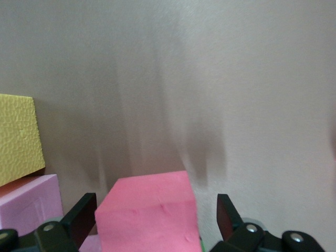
When you look at this picture and think about how far things are from the camera, which would you say is nearer, the spot at (144, 160) or the pink block located at (149, 212)?
=> The pink block located at (149, 212)
From this vantage point, how far off is the spot at (237, 79)?
=> 17.0cm
Along the viewing direction, how far away is the spot at (160, 66)?
=> 16.8cm
In this picture, how far from the camera is the spot at (75, 33)?
=> 16.5cm
I'd like the distance from the camera to the spot at (169, 80).
=> 16.9cm
From this vantage point, how far off is the spot at (245, 202)?
=> 17.8cm
Estimate depth: the spot at (279, 108).
=> 17.2cm
